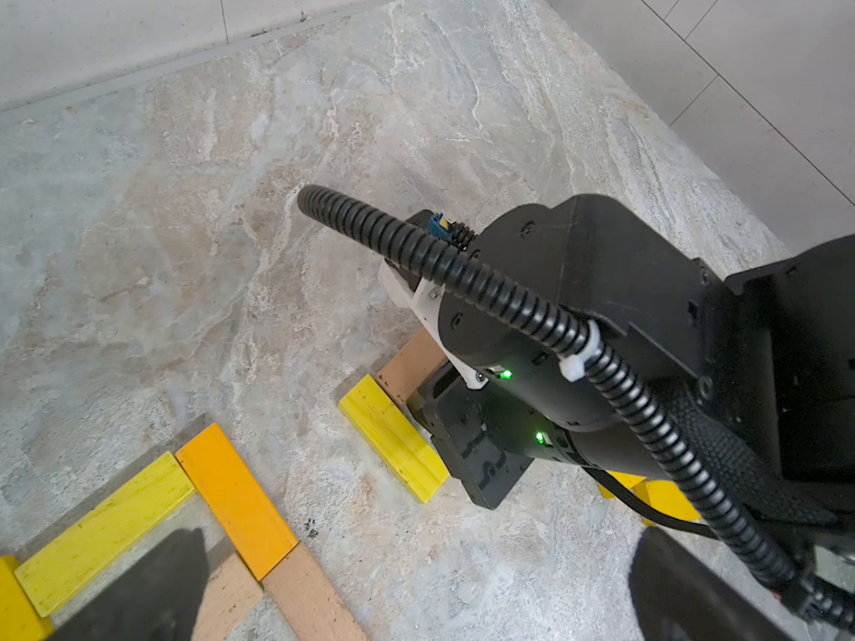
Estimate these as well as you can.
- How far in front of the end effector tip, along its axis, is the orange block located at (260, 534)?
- 11.7 centimeters
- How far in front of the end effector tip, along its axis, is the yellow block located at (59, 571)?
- 9.0 centimeters
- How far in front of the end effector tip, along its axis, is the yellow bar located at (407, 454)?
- 17.0 centimeters
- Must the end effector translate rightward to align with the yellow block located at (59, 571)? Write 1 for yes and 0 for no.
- 0
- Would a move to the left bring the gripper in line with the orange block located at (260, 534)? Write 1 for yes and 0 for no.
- 1
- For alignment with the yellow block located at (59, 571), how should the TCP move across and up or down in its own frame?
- 19.5 centimeters left and 15.0 centimeters down
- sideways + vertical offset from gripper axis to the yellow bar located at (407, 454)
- 0.7 centimeters left and 15.3 centimeters down
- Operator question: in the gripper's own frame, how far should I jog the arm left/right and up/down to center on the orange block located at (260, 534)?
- 9.5 centimeters left and 15.9 centimeters down
